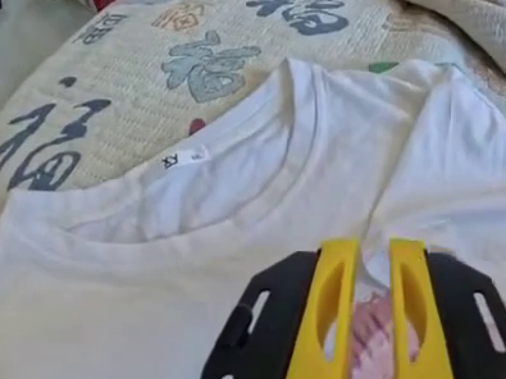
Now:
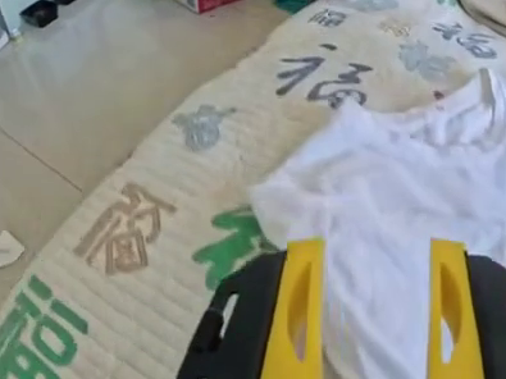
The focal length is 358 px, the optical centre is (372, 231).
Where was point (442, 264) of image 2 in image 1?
moved
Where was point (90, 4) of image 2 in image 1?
[4, 20]
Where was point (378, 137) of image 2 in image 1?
[67, 239]
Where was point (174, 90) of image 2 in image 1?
hidden
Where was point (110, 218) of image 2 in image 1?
out of view
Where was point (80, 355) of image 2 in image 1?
out of view
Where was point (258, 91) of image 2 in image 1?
out of view
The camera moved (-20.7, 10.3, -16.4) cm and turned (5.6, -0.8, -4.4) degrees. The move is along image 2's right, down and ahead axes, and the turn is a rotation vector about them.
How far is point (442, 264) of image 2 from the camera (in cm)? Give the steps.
Same point in image 1: it moved, so can't triangulate
Depth ≈ 10.6 cm
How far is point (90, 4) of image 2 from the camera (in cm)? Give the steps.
Same point in image 1: (4, 20)
Lens distortion: too large to triangulate
Depth ≈ 104.0 cm
